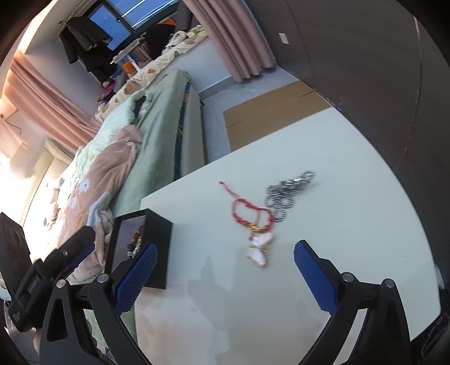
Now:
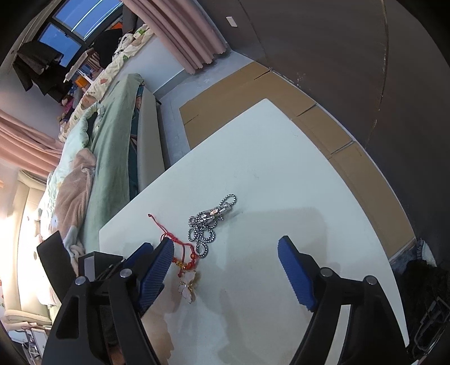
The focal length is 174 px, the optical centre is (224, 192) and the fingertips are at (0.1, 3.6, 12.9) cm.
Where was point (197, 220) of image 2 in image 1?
[279, 187]
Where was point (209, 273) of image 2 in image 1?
[285, 236]
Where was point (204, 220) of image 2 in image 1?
[287, 186]
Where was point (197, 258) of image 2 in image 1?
[274, 222]
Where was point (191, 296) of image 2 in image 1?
[264, 259]
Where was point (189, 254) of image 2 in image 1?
[265, 218]
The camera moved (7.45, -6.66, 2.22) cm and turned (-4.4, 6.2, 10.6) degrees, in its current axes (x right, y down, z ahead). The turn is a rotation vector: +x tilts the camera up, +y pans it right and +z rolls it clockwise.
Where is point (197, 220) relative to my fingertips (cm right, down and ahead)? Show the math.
Same point in image 1: (279, 187)
Lens distortion: small
With the camera's turn undone = (279, 187) rotated by (4.4, -6.2, -10.6) degrees = (256, 166)
Disparity in x = 256 - 197 = 59 px
Pixels from centre = 256 - 224 = 32 px
Depth = (focal length · move right - pixels from centre · move ahead) / disparity = (174 · 7.45 - 32 · 2.22) / 59 = (1296.3 - 71.04) / 59 = 1225.26 / 59 = 20.8 cm
Right of the camera = (x - centre x) · depth / focal length = (197 - 224) · 20.8 / 174 = -3.2 cm
Down from the camera = (y - centre y) · depth / focal length = (220 - 192) · 20.8 / 174 = 3.3 cm
Offset = (right, down, depth) - fingertips = (-3.2, 3.3, 20.8) - (0.1, 3.6, 12.9) = (-3.3, -0.3, 7.9) cm
Would the fingertips close on that exact spot? no
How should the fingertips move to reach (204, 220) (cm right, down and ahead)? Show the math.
Same point in image 1: (287, 186)
Lens distortion: small
With the camera's turn undone = (287, 186) rotated by (4.4, -6.2, -10.6) degrees = (264, 163)
Disparity in x = 264 - 204 = 60 px
Pixels from centre = 264 - 224 = 40 px
Depth = (focal length · move right - pixels from centre · move ahead) / disparity = (174 · 7.45 - 40 · 2.22) / 60 = (1296.3 - 88.8) / 60 = 1207.5 / 60 = 20.1 cm
Right of the camera ≈ -2.4 cm
Down from the camera ≈ 3.4 cm
Offset = (right, down, depth) - fingertips = (-2.4, 3.4, 20.1) - (0.1, 3.6, 12.9) = (-2.5, -0.2, 7.2) cm
Would the fingertips close on that exact spot? no
